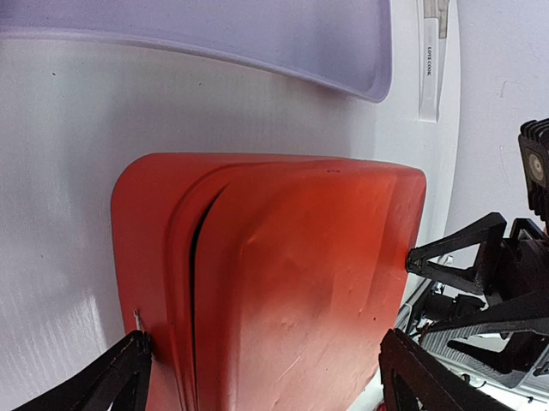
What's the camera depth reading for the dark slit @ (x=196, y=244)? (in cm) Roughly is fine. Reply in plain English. Its depth is about 7 centimetres.
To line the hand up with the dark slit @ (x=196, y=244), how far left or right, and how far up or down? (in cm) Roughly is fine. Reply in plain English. Jog 2 centimetres left and 5 centimetres up.
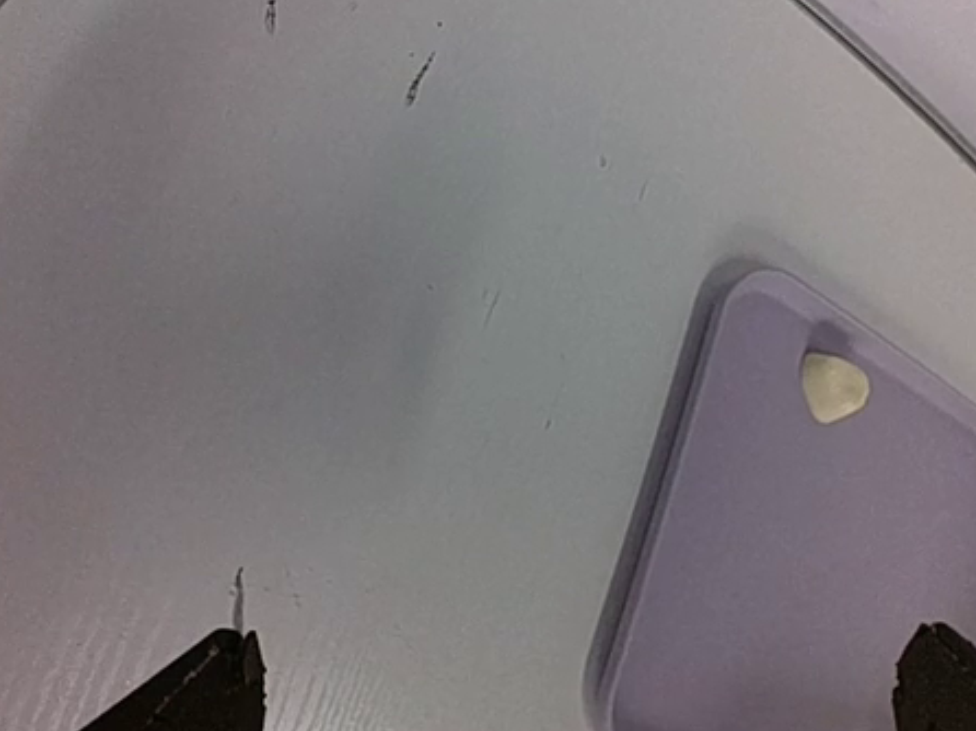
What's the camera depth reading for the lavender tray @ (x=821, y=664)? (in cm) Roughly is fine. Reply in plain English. Its depth is about 30 centimetres.
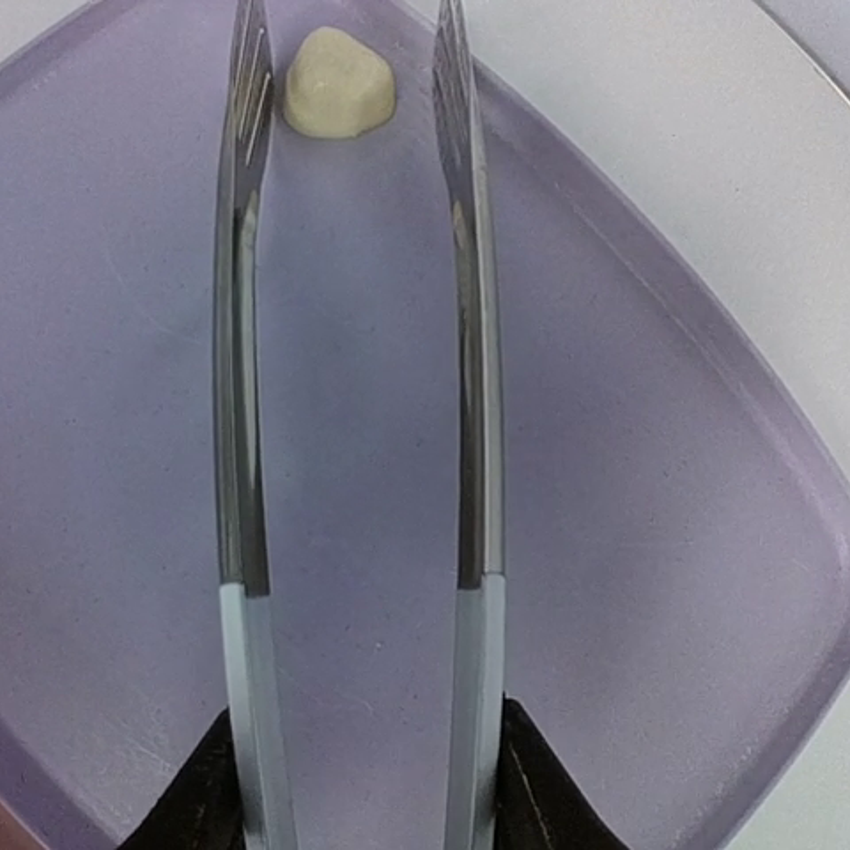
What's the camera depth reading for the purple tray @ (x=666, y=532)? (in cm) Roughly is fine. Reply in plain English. Its depth is about 14 centimetres.
